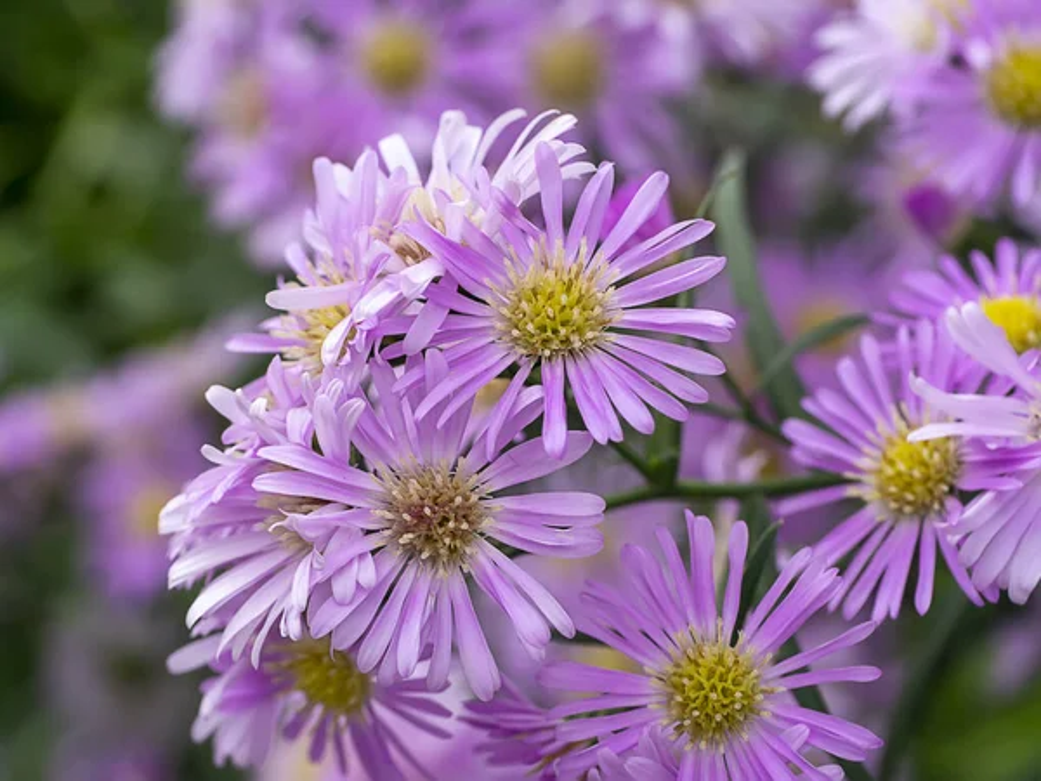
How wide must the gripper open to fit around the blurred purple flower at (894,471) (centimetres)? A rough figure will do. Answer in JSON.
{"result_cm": 2}
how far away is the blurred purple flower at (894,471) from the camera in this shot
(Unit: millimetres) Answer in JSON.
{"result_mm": 158}
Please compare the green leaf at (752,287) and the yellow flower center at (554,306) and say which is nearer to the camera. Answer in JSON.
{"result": "yellow flower center"}
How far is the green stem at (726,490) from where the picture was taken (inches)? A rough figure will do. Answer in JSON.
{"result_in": 6}
